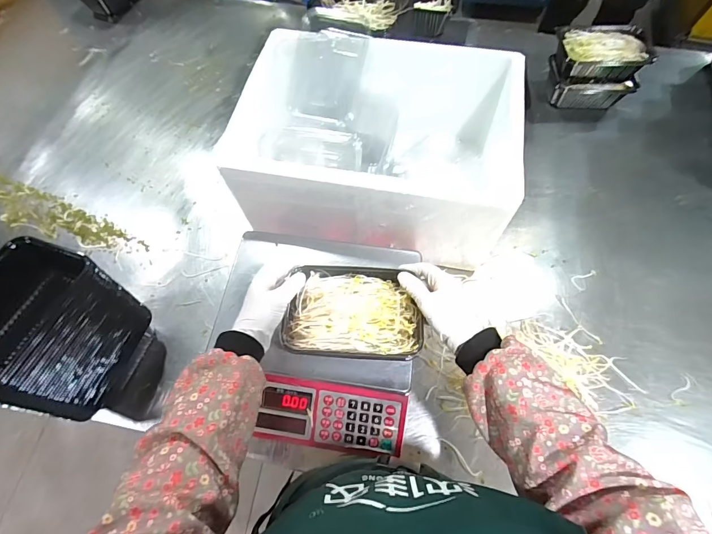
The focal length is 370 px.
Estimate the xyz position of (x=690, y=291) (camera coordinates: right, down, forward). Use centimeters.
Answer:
(60.0, 4.4, 66.5)

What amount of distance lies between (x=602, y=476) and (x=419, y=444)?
0.291 meters

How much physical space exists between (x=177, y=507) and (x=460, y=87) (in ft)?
2.375

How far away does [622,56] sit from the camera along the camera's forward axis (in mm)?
753

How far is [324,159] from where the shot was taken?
0.695m

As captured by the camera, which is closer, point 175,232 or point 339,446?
point 339,446

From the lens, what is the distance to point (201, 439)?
0.345m

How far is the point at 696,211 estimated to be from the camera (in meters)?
0.735

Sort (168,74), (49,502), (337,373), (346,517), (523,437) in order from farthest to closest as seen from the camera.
1. (49,502)
2. (168,74)
3. (337,373)
4. (523,437)
5. (346,517)

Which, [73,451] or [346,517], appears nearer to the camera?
[346,517]

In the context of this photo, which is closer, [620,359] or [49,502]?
[620,359]

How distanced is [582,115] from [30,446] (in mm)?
2014

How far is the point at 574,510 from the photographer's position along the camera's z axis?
33.4cm

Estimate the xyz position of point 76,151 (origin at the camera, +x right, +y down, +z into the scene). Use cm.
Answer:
(-64.4, -26.6, 85.6)

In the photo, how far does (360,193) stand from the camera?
54.6 centimetres

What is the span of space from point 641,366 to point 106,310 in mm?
838

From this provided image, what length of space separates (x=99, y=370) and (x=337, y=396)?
13.26 inches

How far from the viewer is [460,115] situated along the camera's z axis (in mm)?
705

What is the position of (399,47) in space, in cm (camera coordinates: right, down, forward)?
(7.6, -38.1, 64.7)

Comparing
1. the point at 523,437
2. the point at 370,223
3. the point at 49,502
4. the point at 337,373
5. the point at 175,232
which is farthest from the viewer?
the point at 49,502

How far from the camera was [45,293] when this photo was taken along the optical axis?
0.517m

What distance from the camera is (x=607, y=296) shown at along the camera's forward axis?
676 mm

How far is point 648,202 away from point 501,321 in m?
0.416
